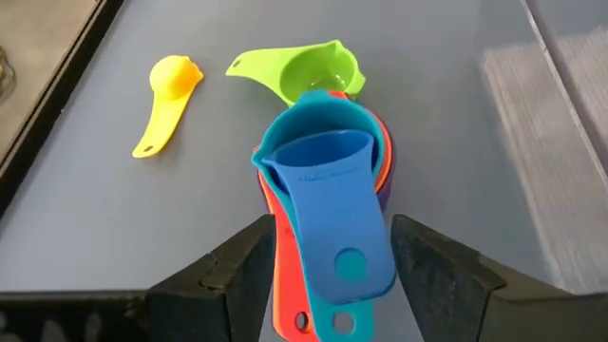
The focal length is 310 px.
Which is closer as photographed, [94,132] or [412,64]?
[412,64]

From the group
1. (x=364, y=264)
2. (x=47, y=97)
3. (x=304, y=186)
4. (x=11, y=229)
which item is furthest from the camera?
(x=47, y=97)

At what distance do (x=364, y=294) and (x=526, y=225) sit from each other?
5.46 inches

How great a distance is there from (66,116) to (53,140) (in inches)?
1.29

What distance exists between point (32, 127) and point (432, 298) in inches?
17.19

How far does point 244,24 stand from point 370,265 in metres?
0.325

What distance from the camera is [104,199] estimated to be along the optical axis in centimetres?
28.5

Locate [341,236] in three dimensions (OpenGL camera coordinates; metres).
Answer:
(0.014, -0.025, -0.121)

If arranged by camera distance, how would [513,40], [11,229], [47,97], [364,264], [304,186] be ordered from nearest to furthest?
[364,264]
[304,186]
[513,40]
[11,229]
[47,97]

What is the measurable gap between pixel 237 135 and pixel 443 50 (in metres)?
0.194

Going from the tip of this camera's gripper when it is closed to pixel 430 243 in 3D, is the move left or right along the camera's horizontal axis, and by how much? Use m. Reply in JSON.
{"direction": "right", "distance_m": 0.022}

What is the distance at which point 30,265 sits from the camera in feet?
0.893

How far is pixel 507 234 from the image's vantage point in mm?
188

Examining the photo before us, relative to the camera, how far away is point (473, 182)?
0.678 ft

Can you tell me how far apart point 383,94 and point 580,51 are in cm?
14.6

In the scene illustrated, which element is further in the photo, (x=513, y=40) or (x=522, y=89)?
(x=513, y=40)

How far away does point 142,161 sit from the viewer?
0.293 metres

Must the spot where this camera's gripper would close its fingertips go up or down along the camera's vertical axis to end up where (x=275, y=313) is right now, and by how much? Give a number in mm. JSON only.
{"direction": "down", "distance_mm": 50}

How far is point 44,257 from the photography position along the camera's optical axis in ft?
0.893

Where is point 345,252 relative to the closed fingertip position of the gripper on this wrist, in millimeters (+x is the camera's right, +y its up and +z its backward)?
(5, -11, -8)

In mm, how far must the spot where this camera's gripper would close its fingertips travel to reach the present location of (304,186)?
32

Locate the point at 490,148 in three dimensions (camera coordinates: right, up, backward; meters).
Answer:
(0.129, 0.018, -0.214)

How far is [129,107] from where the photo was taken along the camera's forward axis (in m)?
0.335

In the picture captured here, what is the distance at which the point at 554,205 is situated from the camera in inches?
7.39

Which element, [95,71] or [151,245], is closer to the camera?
[151,245]

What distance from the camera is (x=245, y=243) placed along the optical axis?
0.080 meters

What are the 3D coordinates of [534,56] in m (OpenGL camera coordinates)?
(0.176, 0.091, -0.236)
